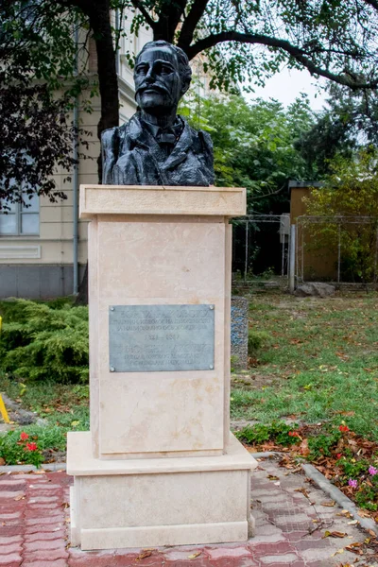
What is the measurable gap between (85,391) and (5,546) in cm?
378

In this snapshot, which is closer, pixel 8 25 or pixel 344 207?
pixel 8 25

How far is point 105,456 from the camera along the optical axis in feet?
13.1

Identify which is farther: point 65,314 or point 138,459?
point 65,314

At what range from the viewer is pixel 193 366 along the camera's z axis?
4012 mm

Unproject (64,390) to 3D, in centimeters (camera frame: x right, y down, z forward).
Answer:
(-138, 119, 782)

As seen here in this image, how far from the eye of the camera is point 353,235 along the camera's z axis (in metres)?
19.6

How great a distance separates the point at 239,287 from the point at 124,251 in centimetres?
1587

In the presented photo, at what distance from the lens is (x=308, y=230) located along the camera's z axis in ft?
66.8

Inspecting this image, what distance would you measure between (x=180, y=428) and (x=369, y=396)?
3698mm

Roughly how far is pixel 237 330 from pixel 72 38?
957 cm

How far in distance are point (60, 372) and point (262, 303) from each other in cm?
869

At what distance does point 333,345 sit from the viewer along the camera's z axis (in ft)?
35.7

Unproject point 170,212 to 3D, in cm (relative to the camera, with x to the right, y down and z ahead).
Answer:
(-10, -39, 388)

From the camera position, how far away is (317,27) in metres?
13.7

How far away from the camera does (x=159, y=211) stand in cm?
388

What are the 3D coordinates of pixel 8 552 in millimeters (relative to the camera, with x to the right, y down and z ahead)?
(-980, 1456, 3820)

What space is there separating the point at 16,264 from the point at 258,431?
12.9m

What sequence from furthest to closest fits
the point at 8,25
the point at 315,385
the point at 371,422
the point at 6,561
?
the point at 8,25 → the point at 315,385 → the point at 371,422 → the point at 6,561

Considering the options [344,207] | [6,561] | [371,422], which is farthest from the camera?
[344,207]

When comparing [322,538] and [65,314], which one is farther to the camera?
[65,314]

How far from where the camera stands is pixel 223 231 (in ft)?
13.2

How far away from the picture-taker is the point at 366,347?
1074 centimetres
